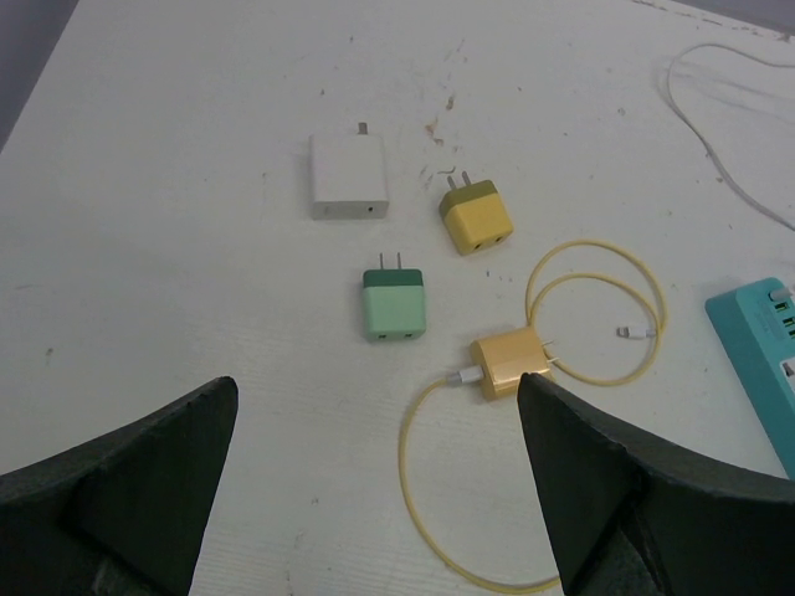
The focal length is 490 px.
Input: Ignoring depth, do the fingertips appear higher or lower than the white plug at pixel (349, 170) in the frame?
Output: lower
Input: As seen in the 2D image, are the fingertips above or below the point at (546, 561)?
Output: above
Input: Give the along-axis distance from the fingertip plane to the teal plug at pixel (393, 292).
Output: 13.9 centimeters
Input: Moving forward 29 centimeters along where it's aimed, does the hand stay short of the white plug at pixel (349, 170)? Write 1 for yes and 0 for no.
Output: 0
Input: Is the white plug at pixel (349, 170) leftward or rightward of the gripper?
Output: left
